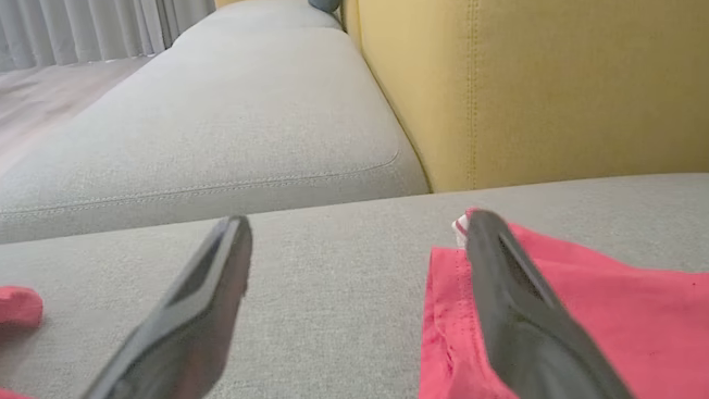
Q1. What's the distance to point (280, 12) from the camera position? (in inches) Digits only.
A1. 77.5

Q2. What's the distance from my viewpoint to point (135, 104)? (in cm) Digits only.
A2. 83.6

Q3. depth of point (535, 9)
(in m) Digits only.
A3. 0.501

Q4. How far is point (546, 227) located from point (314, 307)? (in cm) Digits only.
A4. 17.9

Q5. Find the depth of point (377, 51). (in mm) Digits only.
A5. 1082

